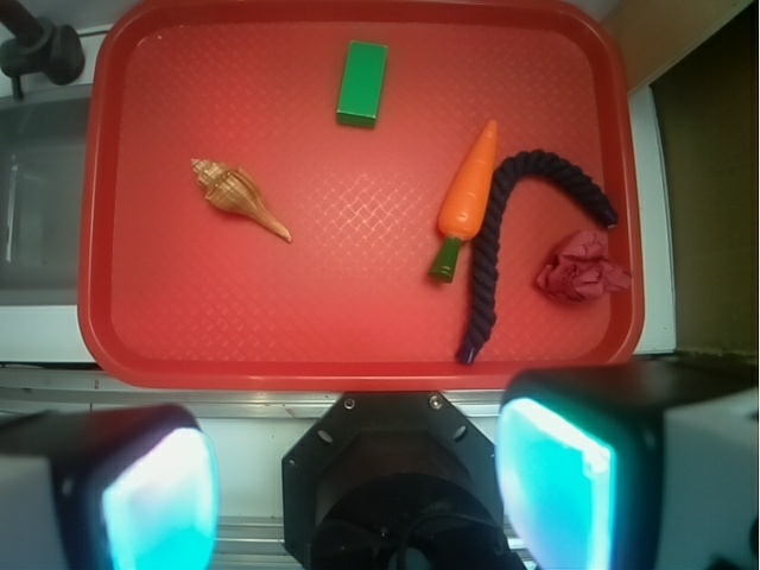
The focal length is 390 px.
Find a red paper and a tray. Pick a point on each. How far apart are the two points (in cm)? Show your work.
Red paper: pixel (581, 268), depth ≈ 26.0 cm
Tray: pixel (358, 358), depth ≈ 28.5 cm
Difference across the image ≈ 16.4 cm
Depth difference = 28.5 - 26.0 = 2.5 cm
Distance = √(difference across the image² + depth difference²) = √(16.4² + 2.5²) = 16.6 cm
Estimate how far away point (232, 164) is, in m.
0.29
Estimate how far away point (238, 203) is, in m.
0.27
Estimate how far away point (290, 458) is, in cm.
26.3
